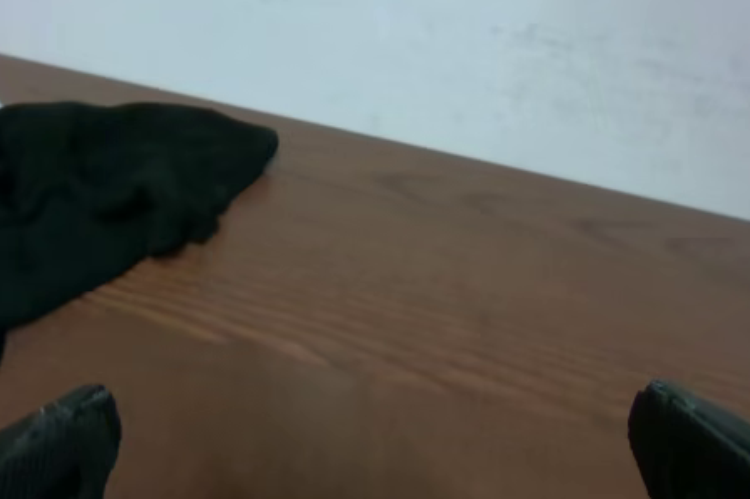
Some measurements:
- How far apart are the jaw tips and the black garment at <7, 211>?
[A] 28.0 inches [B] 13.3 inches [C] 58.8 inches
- B
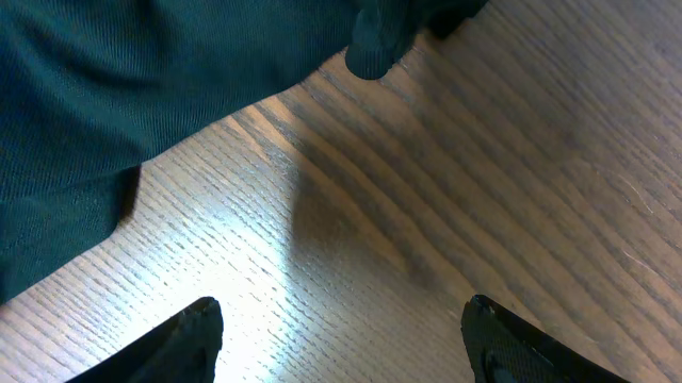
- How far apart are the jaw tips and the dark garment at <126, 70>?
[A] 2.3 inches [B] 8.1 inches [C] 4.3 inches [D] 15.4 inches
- C
